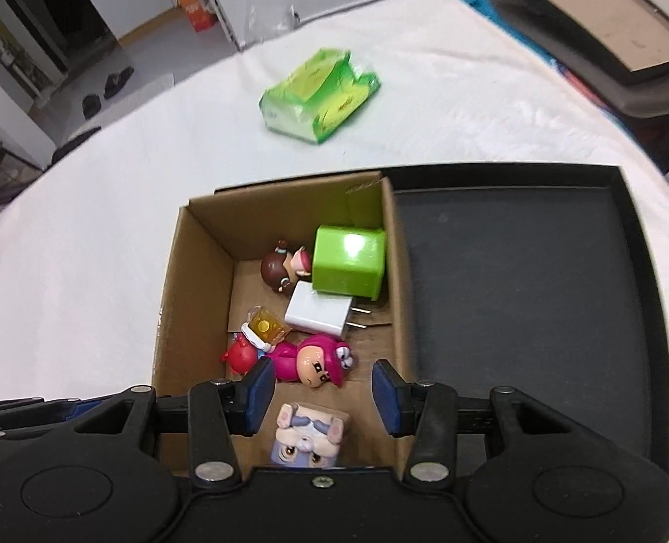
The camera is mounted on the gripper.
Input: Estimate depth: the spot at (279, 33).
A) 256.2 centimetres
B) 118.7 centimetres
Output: B
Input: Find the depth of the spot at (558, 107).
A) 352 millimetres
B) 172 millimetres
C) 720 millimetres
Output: A
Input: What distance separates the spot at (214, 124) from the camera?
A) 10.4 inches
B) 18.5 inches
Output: B
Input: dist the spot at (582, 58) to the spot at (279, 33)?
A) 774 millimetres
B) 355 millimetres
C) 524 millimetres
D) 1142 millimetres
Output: D
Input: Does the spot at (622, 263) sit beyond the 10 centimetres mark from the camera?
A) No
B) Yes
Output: B
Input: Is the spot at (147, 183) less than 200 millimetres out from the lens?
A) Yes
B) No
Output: B
